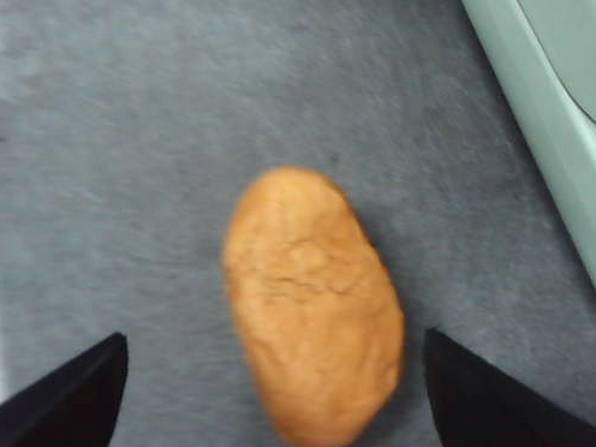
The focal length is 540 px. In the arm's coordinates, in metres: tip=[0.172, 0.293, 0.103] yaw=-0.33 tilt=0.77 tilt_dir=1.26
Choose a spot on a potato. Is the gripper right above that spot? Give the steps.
Potato: at (314, 303)
Going straight down, the gripper lands at: (278, 370)
Error right in the image ~ 0.011 m
Error up in the image ~ 0.018 m
Image right, in the arm's axes = (cos(yaw), sin(yaw)) = (cos(-0.33), sin(-0.33)) = (0.946, -0.324)
Image up, in the arm's axes = (-sin(yaw), cos(yaw)) = (0.324, 0.946)
Move = error right * image right + error up * image up = 0.011 * (0.946, -0.324) + 0.018 * (0.324, 0.946) = (0.016, 0.013) m
Target = tip + move = (0.172, 0.293) + (0.016, 0.013) = (0.188, 0.306) m
Distance to move = sqrt(0.016**2 + 0.013**2) = 0.021 m
Lined up (within 0.02 m)? 0.021 >= 0.02, so no
